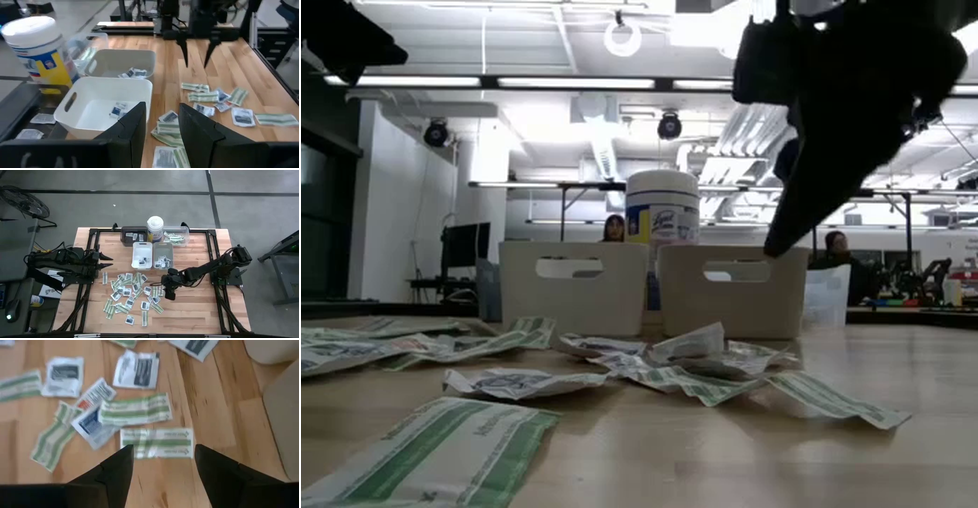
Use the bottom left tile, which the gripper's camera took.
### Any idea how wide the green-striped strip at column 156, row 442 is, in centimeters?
3.2

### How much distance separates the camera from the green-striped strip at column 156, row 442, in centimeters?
17.4

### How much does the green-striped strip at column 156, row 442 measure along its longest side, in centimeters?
8.4

